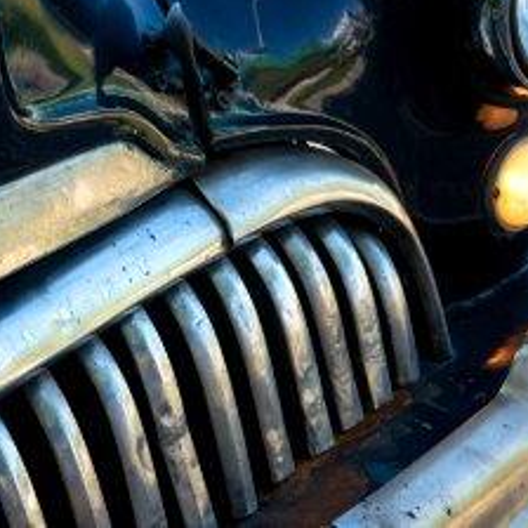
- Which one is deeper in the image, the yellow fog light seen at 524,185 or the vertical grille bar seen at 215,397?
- Farther: the yellow fog light
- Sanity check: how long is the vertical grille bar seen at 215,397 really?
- About 0.18 m.
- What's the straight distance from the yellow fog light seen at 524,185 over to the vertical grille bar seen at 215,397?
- Best guess: 0.51 m.
